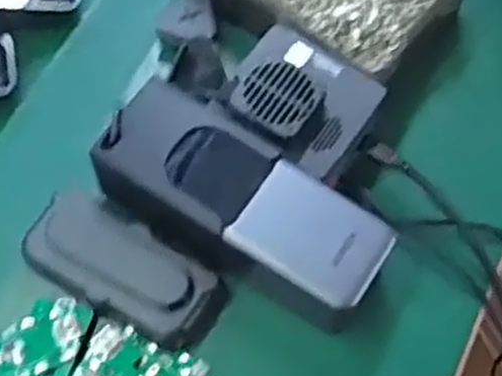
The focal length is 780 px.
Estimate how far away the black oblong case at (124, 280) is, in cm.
41.9
